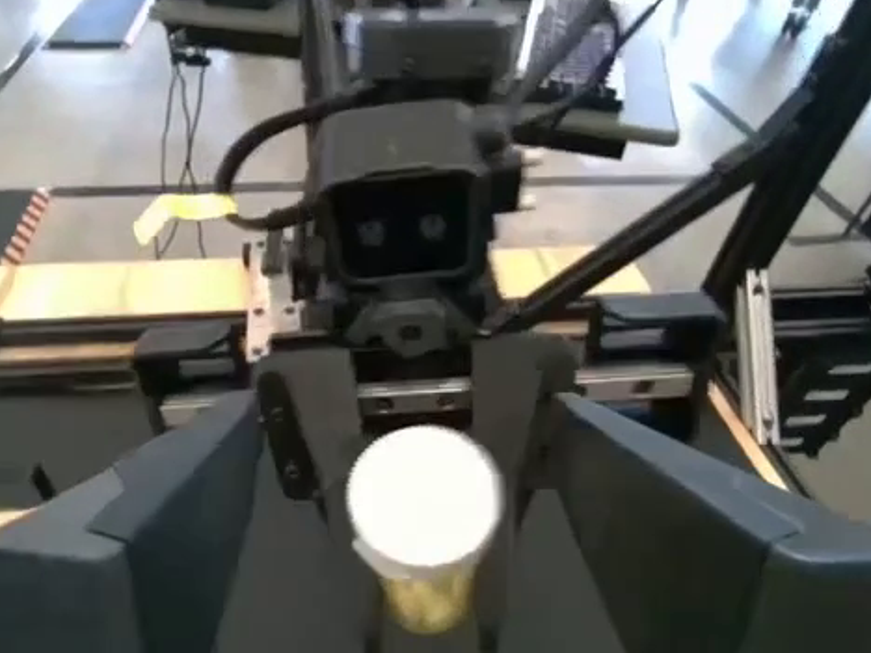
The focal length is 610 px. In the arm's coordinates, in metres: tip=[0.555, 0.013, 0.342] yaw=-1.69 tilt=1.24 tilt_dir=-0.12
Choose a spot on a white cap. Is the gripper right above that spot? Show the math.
White cap: at (423, 486)
Going straight down, the gripper lands at: (402, 439)
Error right in the picture ≈ 0.003 m
Error up in the picture ≈ -0.009 m
Picture right, in the arm's axes = (cos(yaw), sin(yaw)) = (cos(-1.69), sin(-1.69)) = (-0.119, -0.993)
Picture up, in the arm's axes = (-sin(yaw), cos(yaw)) = (0.993, -0.119)
Move = error right * picture right + error up * picture up = 0.003 * (-0.119, -0.993) + (-0.009) * (0.993, -0.119) = (-0.009, -0.002) m
Target = tip + move = (0.555, 0.013) + (-0.009, -0.002) = (0.546, 0.011) m
Distance to move = sqrt((-0.009)^2 + (-0.002)^2) = 0.009 m
Lined up (within 0.02 m)? 0.009 < 0.02, so yes
